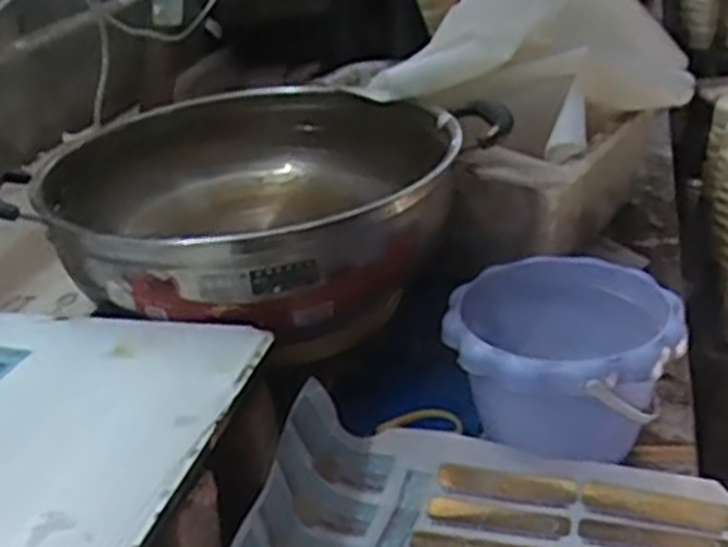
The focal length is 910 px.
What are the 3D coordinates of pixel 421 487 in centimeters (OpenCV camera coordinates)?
(3.9, 14.9, 63.2)

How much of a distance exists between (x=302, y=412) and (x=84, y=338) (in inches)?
6.29

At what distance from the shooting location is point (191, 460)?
0.482m

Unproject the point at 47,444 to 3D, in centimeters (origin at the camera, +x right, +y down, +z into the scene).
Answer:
(-18.0, 9.7, 50.9)

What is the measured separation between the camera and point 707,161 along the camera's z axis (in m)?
1.731

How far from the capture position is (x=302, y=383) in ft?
2.136

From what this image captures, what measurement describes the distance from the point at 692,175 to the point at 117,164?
135.7 centimetres

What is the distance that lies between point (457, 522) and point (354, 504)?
0.072m

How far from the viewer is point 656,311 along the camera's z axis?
0.622 m

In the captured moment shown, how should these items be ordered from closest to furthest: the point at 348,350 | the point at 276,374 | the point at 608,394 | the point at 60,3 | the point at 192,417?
the point at 192,417
the point at 608,394
the point at 276,374
the point at 348,350
the point at 60,3

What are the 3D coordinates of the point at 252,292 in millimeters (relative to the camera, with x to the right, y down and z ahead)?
(-73, 12, 588)

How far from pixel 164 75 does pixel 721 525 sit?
943mm

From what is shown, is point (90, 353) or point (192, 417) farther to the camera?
point (90, 353)

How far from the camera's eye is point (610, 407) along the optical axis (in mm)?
571

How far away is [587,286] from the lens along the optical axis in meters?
0.664

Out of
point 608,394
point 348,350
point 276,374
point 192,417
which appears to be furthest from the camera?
point 348,350

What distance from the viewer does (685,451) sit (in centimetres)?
65.6

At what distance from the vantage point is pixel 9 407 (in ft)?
1.791

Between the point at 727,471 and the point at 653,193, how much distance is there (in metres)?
0.363

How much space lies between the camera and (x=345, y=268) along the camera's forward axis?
24.32 inches

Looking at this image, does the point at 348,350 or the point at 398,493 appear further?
the point at 348,350

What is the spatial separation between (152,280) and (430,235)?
205mm

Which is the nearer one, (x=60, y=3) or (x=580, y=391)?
(x=580, y=391)
